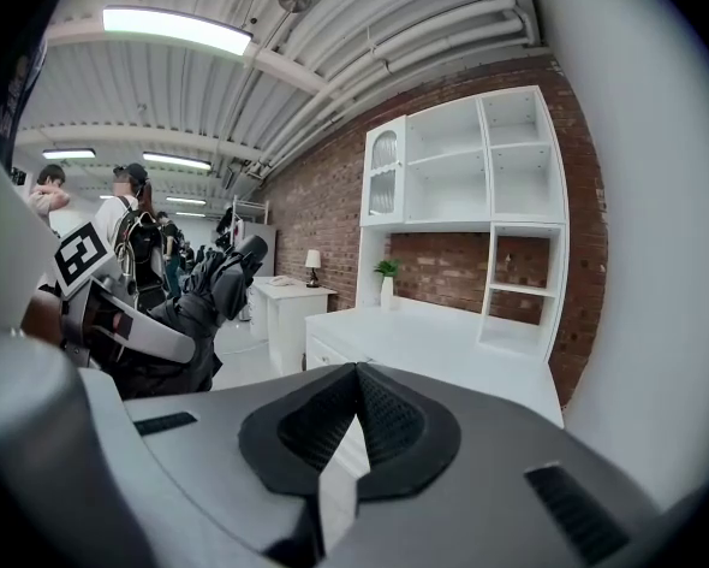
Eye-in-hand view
### Report the depth value at the spot at pixel x=207, y=184. Measure in cm. A rough figure will do.
Close to 366 cm.

### Of the spot at pixel x=462, y=218 and the umbrella located at x=198, y=309, which has the smaller depth?
The umbrella located at x=198, y=309 is closest.

### Out of the spot at pixel x=238, y=230 and the spot at pixel x=325, y=353, which is closer in?
The spot at pixel x=325, y=353 is the nearer one.

### Is the spot at pixel x=325, y=131 located more distant from the camera compared to the spot at pixel x=478, y=378?
yes

### quick q: the spot at pixel x=499, y=190 under 36 cm from the cam?
no

